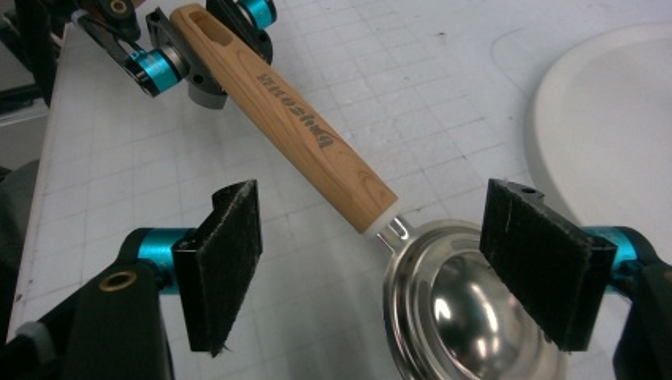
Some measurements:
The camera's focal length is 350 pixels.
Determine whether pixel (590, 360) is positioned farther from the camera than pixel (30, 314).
No
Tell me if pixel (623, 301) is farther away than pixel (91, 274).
No
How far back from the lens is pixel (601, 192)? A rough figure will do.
It's roughly 15 centimeters from the lens.
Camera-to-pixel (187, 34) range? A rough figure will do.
14 centimeters from the camera.
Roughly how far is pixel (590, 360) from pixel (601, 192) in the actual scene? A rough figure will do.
I get 7 centimeters.
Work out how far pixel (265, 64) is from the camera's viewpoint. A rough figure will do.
I'd estimate 14 centimeters.
